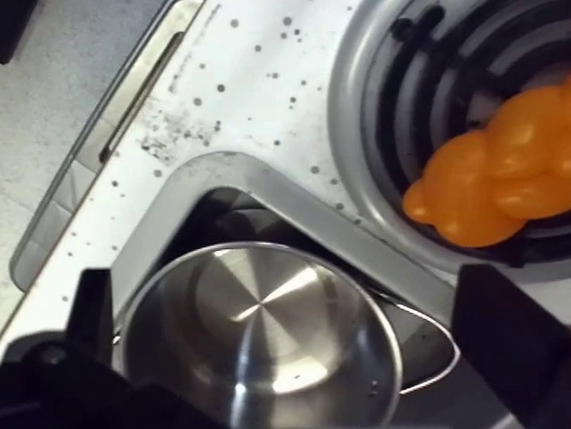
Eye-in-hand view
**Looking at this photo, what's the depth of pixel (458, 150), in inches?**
Close to 8.5 in.

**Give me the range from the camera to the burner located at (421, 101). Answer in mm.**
It's roughly 231 mm from the lens.

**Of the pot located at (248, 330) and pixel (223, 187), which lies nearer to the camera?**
Pixel (223, 187) is the nearer one.

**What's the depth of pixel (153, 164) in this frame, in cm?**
25.4 cm, roughly.

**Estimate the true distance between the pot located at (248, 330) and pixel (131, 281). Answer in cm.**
It's about 6.5 cm.

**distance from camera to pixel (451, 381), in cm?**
Depth: 29.3 cm.

